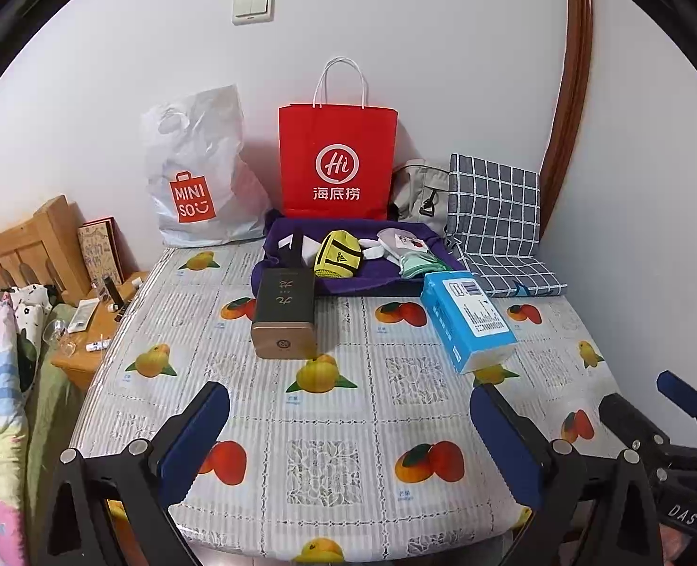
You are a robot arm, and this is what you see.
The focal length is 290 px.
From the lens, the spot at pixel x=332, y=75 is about twenty inches away.
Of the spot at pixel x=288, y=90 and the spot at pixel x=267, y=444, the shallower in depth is the spot at pixel x=267, y=444.
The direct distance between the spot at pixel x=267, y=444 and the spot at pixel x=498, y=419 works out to eleven inches.
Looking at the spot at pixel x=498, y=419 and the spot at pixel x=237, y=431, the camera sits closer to the spot at pixel x=498, y=419.
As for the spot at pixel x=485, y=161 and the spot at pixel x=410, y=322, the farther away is the spot at pixel x=485, y=161.
